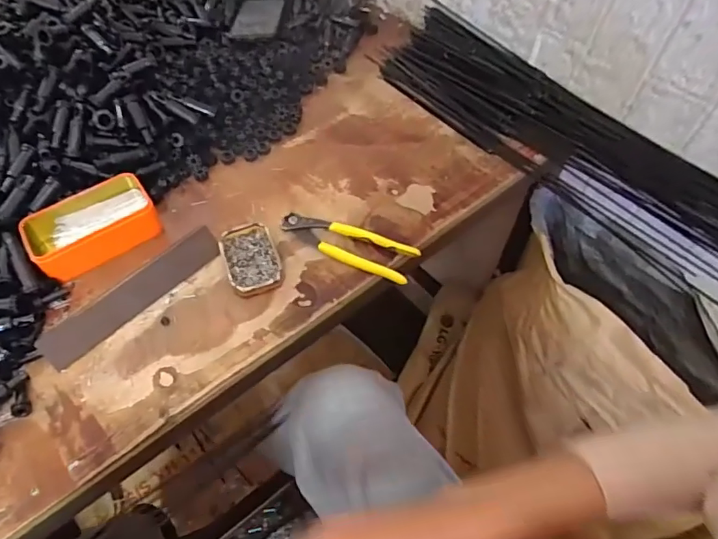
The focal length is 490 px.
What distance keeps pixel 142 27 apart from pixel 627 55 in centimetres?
64.7

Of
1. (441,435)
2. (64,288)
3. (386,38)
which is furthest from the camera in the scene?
(441,435)

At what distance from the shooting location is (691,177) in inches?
23.24

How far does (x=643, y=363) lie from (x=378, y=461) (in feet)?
1.049

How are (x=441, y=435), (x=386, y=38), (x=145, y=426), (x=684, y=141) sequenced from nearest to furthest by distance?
(x=145, y=426) → (x=684, y=141) → (x=386, y=38) → (x=441, y=435)

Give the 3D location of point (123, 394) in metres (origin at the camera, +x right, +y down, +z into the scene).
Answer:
(-0.239, 0.127, 0.475)

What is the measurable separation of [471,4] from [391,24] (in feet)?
0.478

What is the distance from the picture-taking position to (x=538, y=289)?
0.679 meters

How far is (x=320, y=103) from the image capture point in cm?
70.7

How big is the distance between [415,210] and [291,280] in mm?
175

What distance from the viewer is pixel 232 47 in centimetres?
71.8

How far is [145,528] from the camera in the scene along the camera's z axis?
30.37 inches

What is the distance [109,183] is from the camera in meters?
0.568

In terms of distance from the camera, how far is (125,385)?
47.8 cm

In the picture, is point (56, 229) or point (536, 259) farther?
point (536, 259)

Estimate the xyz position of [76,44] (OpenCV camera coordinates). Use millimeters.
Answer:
(-379, -301, 620)

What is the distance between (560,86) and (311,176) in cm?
34.8

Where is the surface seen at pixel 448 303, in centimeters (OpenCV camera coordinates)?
(19.0, 7.4, 108.3)

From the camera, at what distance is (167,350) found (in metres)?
0.498

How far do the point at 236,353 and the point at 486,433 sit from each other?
0.538 m

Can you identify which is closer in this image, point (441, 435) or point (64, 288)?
point (64, 288)

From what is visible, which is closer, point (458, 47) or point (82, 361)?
point (82, 361)

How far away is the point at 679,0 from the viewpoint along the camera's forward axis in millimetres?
523
